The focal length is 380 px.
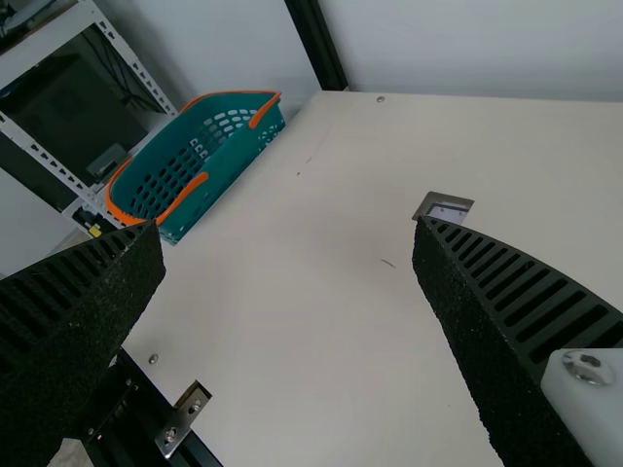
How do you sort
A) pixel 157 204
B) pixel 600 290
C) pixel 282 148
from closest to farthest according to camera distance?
1. pixel 600 290
2. pixel 282 148
3. pixel 157 204

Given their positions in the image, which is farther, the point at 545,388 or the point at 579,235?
the point at 579,235

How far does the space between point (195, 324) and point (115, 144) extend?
909 millimetres

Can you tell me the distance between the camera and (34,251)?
89.06 inches

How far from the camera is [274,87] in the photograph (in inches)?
38.14

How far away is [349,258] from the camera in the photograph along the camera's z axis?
491mm

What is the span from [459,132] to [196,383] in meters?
0.495

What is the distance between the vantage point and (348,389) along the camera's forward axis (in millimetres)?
388

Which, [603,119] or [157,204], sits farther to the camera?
[157,204]

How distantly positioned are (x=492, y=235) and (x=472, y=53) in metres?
0.326

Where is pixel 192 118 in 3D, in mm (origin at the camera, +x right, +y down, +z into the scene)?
(-279, -268, 886)

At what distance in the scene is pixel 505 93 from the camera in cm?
59.8

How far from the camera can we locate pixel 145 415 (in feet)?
1.561

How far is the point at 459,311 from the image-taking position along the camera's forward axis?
0.277 feet

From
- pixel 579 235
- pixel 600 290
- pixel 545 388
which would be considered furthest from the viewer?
pixel 579 235

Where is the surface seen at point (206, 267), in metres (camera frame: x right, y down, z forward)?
(-0.165, 0.053, 0.597)

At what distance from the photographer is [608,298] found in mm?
342

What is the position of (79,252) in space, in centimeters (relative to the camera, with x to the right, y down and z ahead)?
(-5.6, 0.5, 9.1)

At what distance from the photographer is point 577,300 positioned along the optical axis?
0.229ft

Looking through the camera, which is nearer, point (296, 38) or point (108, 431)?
point (108, 431)

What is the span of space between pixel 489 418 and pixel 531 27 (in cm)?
59.9

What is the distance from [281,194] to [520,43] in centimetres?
41.2

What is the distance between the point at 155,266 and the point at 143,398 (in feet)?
1.530
